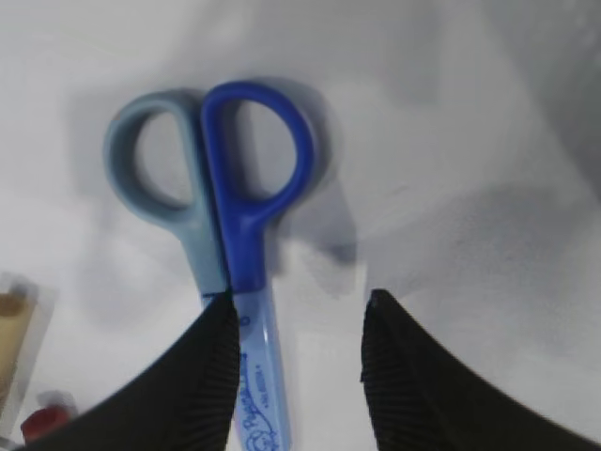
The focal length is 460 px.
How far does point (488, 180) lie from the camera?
118 mm

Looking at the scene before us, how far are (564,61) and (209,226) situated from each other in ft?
0.308

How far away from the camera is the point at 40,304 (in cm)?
13.6

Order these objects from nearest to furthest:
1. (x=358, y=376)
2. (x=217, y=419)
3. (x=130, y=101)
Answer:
(x=217, y=419), (x=130, y=101), (x=358, y=376)

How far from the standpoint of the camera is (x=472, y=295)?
12.9 centimetres

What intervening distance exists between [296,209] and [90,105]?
58 millimetres

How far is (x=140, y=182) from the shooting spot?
0.400 feet

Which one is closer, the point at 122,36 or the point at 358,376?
the point at 122,36

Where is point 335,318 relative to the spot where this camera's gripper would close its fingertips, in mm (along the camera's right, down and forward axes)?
(11, 7, 12)

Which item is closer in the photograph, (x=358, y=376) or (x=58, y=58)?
(x=58, y=58)

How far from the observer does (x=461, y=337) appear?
13.4cm

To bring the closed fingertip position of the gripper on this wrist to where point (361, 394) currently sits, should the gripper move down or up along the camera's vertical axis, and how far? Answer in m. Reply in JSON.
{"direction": "down", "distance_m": 0.032}

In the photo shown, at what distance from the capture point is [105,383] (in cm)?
14.5

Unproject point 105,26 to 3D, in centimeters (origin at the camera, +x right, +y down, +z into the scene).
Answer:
(-4.6, -4.3, 10.9)

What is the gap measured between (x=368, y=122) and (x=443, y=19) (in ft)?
0.093

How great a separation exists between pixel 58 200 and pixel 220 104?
0.175ft

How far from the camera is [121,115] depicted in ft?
0.376

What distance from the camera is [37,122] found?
11.8 centimetres

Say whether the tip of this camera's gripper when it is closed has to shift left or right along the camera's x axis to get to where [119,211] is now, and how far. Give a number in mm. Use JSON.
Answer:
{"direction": "left", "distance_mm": 48}

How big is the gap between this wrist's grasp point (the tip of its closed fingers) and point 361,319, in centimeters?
2.3

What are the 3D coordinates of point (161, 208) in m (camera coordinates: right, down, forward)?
(-0.037, 0.000, 0.122)

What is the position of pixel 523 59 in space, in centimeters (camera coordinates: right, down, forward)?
(5.2, -3.4, 10.8)

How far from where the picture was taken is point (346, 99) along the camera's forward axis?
11.3 cm

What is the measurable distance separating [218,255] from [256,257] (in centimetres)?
1.0

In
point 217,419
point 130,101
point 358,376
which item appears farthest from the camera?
point 358,376

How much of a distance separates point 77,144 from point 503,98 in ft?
0.350
